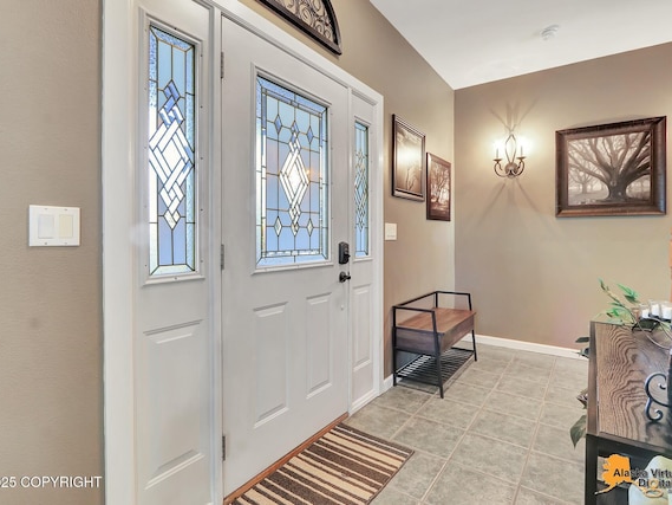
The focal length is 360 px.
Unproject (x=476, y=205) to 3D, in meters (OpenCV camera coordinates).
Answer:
(1.52, -0.51, 3.81)

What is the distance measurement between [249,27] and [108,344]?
1417mm

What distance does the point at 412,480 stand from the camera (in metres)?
1.68

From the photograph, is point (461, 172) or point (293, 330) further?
point (461, 172)

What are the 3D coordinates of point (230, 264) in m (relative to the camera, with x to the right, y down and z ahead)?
(-0.45, 0.05, 1.58)

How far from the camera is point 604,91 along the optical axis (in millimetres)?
3128

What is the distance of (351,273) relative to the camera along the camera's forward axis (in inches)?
91.6

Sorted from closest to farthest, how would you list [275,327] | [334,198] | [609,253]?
1. [275,327]
2. [334,198]
3. [609,253]

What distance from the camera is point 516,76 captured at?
3.50 meters

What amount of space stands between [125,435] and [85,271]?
0.57 meters

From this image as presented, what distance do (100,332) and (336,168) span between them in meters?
1.45

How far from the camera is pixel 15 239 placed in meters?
1.04

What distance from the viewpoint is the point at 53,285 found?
1.10m

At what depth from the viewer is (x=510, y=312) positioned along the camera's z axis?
11.9 feet

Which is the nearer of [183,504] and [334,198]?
[183,504]

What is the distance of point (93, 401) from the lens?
47.0 inches

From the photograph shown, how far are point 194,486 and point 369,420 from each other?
1.11m

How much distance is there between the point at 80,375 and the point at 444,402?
212 cm

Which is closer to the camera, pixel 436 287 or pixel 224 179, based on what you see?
pixel 224 179

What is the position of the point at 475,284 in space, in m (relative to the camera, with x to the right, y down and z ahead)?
(1.52, 0.35, 3.84)

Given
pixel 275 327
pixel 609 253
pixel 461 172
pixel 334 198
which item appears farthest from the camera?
pixel 461 172

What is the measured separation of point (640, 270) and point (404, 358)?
220cm

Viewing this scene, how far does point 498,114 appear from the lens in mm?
3633
